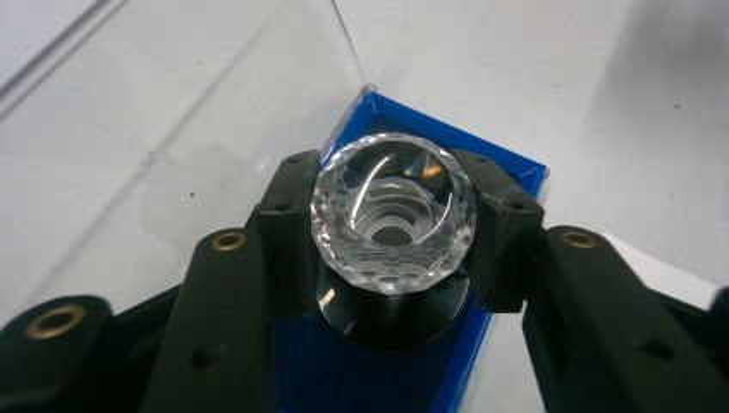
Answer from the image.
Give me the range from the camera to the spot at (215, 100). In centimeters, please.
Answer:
Close to 18.0 centimeters.
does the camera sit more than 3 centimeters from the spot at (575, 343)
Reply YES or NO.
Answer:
YES
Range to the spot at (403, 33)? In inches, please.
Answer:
About 7.8 inches from the camera.
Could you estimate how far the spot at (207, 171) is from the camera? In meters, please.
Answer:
The depth is 0.166 meters.
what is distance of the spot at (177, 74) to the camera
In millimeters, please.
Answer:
Around 185 millimeters.
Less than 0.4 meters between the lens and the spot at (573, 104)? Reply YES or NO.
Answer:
YES
